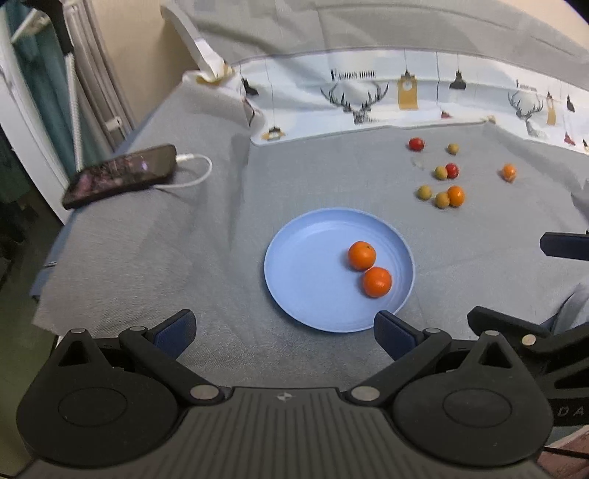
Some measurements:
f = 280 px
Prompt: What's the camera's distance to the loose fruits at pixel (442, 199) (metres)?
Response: It's roughly 0.417 m from the lens.

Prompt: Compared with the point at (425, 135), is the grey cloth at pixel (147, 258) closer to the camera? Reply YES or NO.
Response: YES

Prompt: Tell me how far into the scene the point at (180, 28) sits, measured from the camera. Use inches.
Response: It's 18.1 in away.

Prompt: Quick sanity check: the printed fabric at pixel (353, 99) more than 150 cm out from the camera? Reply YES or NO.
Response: NO

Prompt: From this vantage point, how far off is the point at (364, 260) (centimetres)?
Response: Somewhere near 34.0 cm.

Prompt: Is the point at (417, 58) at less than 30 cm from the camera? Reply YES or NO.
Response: NO

